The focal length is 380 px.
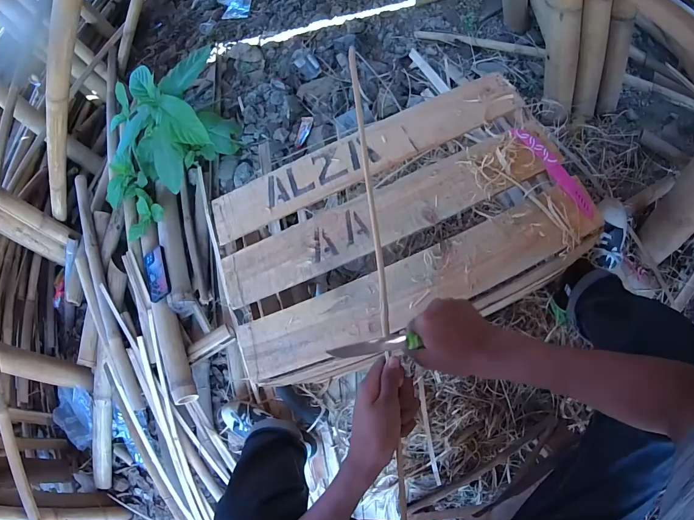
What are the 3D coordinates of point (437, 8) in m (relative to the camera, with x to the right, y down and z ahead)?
(0.368, -0.966, 1.185)

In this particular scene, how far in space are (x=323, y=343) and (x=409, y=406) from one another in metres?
0.20

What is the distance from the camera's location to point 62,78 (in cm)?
56.4

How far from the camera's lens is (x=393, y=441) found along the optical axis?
34.8 cm

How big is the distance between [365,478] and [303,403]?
571 mm

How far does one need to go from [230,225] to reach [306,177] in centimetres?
15.9

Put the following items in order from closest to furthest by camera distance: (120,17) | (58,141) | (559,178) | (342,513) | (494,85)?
(342,513), (559,178), (494,85), (58,141), (120,17)

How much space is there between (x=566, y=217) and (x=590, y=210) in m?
0.05

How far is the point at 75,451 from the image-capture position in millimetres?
1019

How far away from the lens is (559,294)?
0.72 metres

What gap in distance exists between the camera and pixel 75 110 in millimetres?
1445

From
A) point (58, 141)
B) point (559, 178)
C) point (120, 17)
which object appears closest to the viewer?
point (559, 178)

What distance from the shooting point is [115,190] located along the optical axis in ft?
3.50

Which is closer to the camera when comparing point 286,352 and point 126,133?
point 286,352

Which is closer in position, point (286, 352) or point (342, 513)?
point (342, 513)

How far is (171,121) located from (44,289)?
3.434 ft

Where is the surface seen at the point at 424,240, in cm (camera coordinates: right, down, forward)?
(18.4, -4.5, 87.6)

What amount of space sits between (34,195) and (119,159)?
60.8cm

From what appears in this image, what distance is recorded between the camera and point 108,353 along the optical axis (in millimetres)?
981

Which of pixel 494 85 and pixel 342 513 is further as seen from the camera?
pixel 494 85

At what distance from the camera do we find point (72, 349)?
47.68 inches

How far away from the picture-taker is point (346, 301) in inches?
21.59

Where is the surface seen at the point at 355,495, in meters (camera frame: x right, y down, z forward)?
(0.012, 0.245, 0.332)
